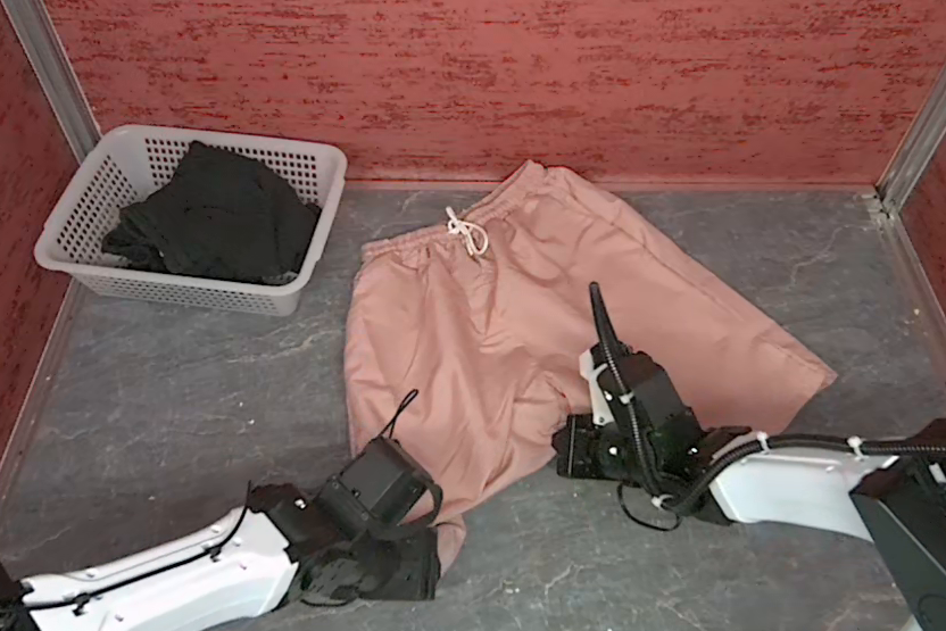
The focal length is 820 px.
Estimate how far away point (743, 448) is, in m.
0.651
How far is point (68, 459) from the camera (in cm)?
95.8
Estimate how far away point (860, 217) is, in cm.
122.1
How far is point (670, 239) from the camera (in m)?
1.155
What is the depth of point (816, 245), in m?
1.173
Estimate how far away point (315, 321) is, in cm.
108.0
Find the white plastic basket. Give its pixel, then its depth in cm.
(118, 166), 116.0 cm
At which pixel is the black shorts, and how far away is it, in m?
(196, 221), 1.080 m
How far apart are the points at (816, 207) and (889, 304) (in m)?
0.181
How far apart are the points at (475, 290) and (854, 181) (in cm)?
61.9
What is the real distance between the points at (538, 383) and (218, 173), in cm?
53.9
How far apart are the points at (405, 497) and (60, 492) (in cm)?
47.8
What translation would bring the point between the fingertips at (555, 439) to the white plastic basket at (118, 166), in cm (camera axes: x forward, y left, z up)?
20.6, 59.3, 34.1
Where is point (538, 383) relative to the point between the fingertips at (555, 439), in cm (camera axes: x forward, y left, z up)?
3.1, 1.7, 6.0
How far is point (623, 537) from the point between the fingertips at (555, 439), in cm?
12.9
